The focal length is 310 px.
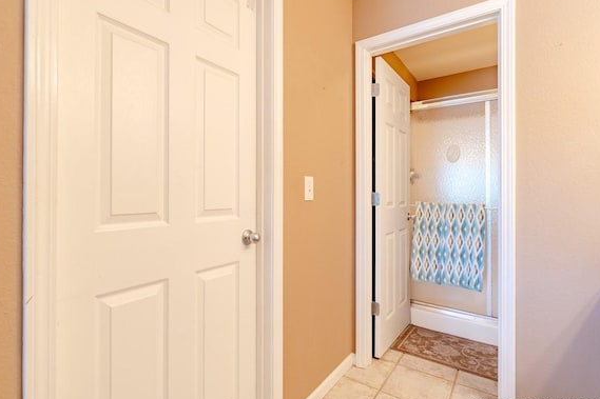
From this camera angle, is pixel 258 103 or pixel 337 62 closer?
pixel 258 103

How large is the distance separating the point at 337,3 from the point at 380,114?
2.29 feet

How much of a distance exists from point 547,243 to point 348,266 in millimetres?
970

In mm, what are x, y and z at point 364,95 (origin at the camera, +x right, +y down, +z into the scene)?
(394, -646, 1885)

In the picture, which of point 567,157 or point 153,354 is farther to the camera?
point 567,157

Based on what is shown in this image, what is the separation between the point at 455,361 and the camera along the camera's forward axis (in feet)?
6.63

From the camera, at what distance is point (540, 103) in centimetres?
142

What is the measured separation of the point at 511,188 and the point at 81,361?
1.77 meters

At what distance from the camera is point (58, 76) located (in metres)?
0.69

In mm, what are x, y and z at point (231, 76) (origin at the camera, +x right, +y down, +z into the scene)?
(-265, -477, 1161)

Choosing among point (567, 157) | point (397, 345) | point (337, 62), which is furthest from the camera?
point (397, 345)

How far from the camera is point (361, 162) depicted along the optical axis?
1899mm

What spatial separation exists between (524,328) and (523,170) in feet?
2.43

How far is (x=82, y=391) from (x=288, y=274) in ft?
2.63

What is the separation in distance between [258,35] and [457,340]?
2.42 metres

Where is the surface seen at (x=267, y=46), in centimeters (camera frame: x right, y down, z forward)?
(-14, -64, 125)

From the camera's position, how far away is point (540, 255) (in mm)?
1441

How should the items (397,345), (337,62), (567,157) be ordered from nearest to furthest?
(567,157), (337,62), (397,345)

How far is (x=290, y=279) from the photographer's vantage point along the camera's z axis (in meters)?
1.40

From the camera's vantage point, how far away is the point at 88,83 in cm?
76

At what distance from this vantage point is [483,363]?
201 centimetres

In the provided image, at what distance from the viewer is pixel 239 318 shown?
4.03 feet

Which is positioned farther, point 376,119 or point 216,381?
point 376,119
